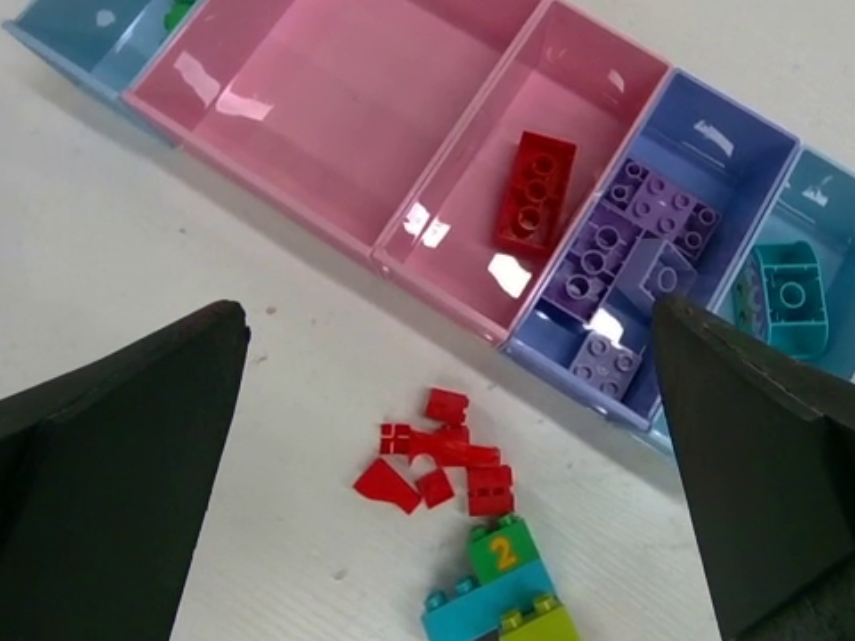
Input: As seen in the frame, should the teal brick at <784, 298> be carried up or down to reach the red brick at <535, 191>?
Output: up
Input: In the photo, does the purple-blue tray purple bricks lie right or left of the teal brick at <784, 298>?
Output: left
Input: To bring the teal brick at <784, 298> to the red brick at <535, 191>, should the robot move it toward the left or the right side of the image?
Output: left
